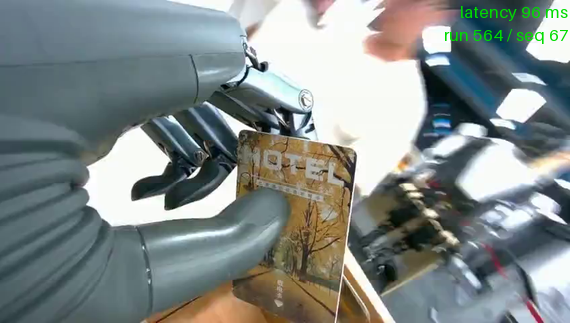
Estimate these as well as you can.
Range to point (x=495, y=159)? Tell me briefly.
Around 1.46 metres.
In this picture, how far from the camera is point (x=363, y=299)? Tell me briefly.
Maybe 0.17 metres.
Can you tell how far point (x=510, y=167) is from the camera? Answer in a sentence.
Its depth is about 1.41 metres.
